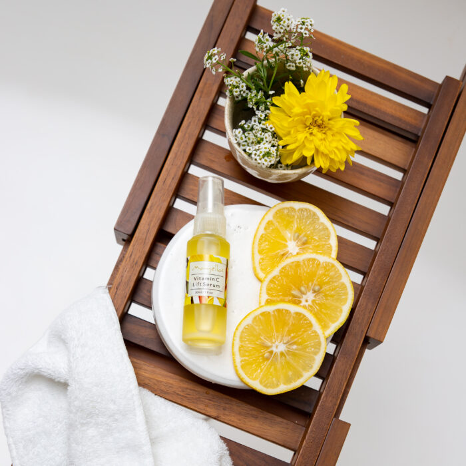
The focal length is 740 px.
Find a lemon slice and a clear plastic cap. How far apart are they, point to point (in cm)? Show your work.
Lemon slice: at (311, 288), depth ≈ 47.8 cm
Clear plastic cap: at (210, 207), depth ≈ 47.7 cm
Offset in the image plane ≈ 8.4 cm
Depth offset = 47.8 − 47.7 = 0.1 cm
Straight-line distance = √(offset in the image plane² + depth offset²) = √(8.4² + 0.1²) = 8.4 cm
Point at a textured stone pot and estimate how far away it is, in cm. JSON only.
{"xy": [246, 160], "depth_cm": 46.3}
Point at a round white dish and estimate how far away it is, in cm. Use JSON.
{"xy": [235, 293], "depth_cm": 48.7}
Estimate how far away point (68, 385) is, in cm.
46.3
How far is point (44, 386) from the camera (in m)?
0.475
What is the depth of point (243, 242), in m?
0.495
